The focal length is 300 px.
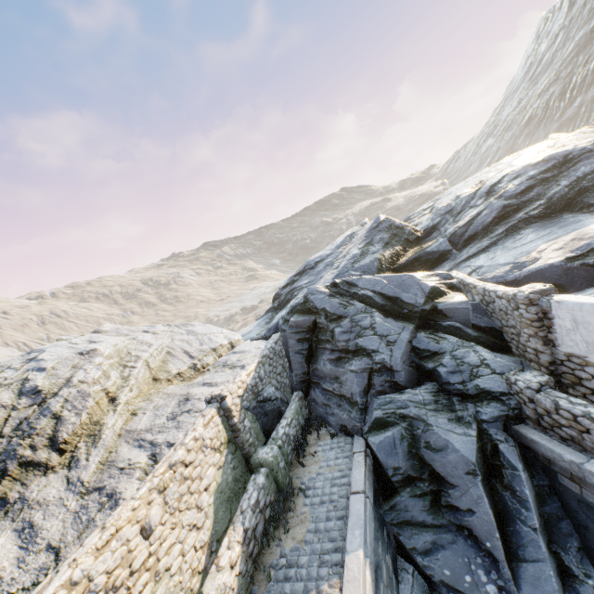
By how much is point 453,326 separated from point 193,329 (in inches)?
603

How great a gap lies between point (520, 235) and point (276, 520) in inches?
594

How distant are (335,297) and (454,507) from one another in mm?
7159

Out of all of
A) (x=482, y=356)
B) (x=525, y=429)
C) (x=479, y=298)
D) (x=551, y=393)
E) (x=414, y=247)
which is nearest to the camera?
(x=551, y=393)

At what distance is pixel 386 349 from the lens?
9.28 m

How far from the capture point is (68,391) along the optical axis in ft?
37.1

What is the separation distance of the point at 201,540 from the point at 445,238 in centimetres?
1613

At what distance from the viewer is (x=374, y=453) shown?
8.55 metres

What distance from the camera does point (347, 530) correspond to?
6.47 m

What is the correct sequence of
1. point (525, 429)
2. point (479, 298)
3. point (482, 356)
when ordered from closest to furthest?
point (525, 429) → point (482, 356) → point (479, 298)

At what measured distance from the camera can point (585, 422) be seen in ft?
19.8

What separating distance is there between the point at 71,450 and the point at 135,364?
15.8 feet

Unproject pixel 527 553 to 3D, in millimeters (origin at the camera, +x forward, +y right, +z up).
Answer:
(6637, 5154, -5735)

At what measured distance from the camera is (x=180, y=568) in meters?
5.86

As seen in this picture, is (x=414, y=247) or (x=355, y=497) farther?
(x=414, y=247)

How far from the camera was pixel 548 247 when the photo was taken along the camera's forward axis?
11.2 meters

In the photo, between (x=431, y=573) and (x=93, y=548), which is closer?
(x=93, y=548)

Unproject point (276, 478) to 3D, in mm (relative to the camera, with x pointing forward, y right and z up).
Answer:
(8281, -582, -5059)

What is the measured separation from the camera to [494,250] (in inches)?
546

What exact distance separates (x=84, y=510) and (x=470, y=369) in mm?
10858

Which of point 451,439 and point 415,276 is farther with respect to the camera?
point 415,276

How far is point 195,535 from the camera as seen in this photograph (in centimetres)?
641

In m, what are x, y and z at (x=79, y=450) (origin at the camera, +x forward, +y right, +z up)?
(9.48, -6.95, -4.91)
